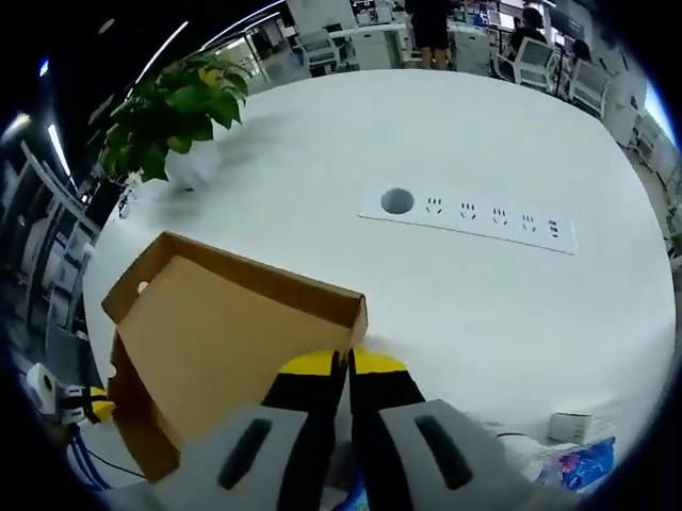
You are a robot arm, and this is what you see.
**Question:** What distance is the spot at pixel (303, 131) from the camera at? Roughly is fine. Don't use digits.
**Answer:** sixteen inches

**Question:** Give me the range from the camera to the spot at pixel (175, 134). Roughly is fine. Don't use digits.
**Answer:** eleven inches

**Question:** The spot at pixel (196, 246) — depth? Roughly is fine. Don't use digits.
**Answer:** eight inches

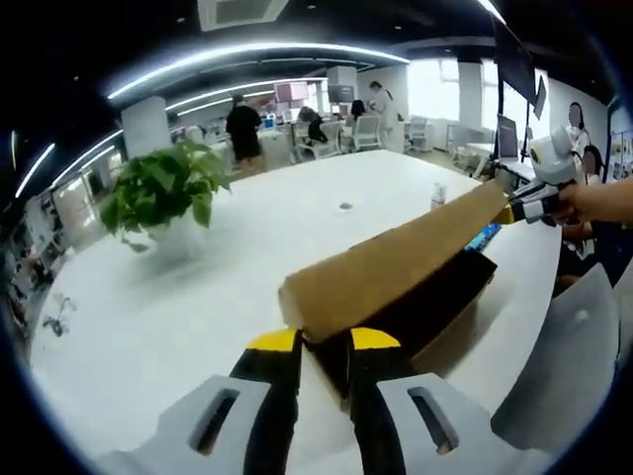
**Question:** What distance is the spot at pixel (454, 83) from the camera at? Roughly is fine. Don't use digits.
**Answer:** one hundred twenty-seven inches

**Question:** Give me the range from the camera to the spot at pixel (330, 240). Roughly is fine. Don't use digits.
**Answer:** nineteen inches

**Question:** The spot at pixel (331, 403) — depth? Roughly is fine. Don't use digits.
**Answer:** eight inches

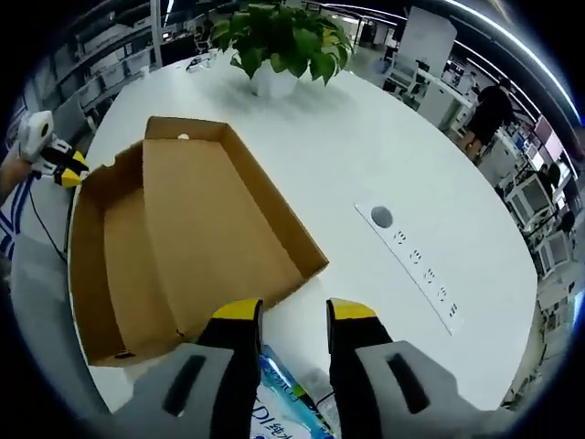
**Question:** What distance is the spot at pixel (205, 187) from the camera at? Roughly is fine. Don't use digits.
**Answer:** nine inches

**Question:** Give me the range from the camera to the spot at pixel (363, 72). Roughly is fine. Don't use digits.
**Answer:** one hundred twenty-nine inches

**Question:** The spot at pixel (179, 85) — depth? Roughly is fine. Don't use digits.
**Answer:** twenty-two inches

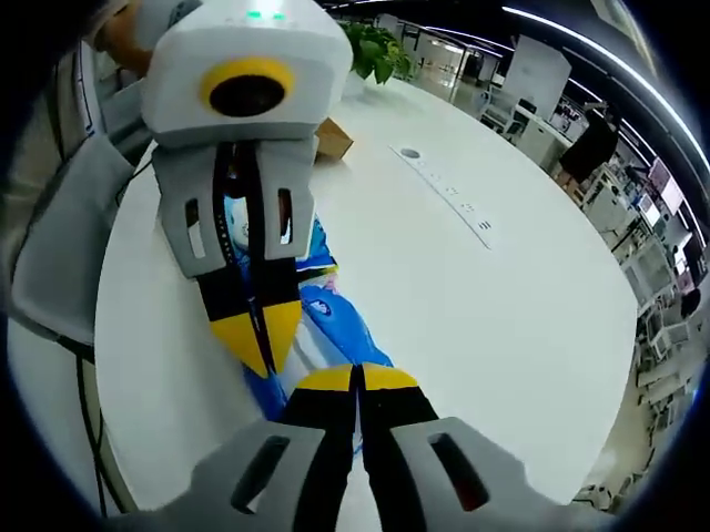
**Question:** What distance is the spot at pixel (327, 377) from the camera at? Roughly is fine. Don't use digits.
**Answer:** four inches

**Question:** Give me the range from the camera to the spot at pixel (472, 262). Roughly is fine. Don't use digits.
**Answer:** eleven inches

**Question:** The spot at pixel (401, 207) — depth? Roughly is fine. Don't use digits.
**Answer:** thirteen inches

